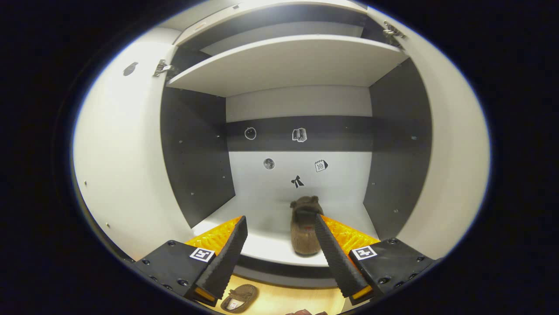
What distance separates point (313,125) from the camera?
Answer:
15.6 inches
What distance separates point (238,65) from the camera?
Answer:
8.5 inches
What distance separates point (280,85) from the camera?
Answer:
14.6 inches
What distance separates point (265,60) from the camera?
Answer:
8.2 inches
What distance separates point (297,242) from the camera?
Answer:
9.0 inches
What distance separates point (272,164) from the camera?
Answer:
18.1 inches
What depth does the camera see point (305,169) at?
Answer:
17.0 inches
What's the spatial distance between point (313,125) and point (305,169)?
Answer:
6.2 inches
